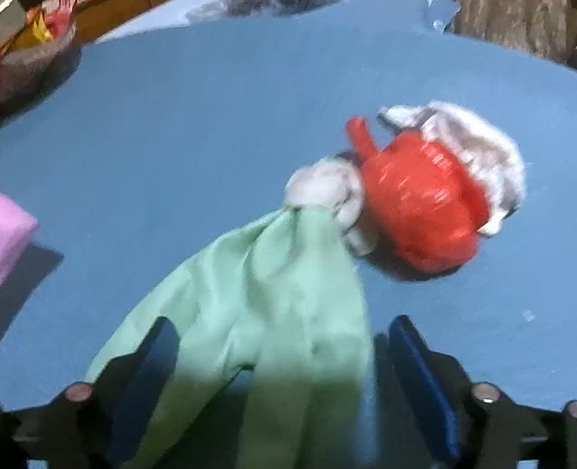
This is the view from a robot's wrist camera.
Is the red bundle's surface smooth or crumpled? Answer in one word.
Crumpled

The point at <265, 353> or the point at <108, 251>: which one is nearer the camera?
The point at <265, 353>

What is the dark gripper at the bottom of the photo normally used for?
It is used for grasping and picking up objects.

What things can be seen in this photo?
A light green cloth-like item, a red crumpled bundle, crumpled white pieces, part of a pink object and dark gripper fingers are on or above a blue surface.

